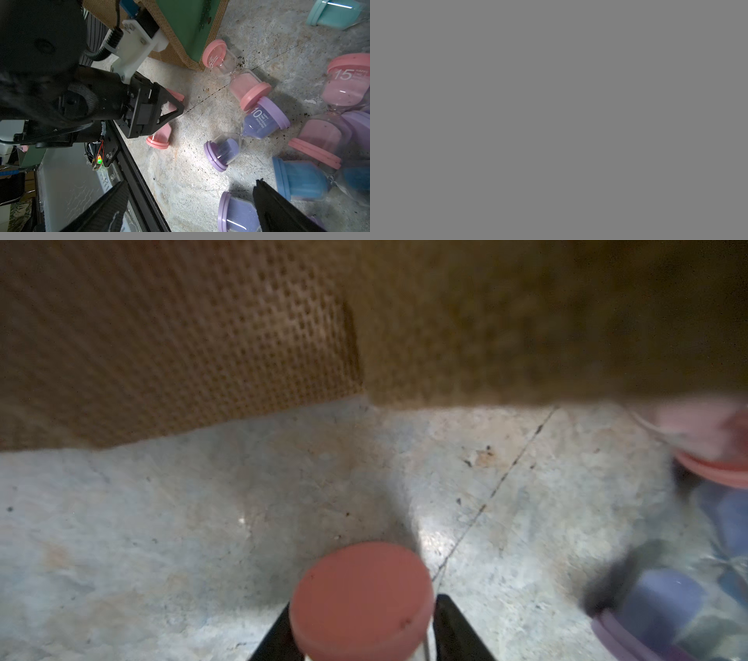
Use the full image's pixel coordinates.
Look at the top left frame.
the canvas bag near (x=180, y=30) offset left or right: 1.3 cm to the left.
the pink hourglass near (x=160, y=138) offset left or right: 5.4 cm to the left.
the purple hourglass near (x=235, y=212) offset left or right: 5.8 cm to the right.
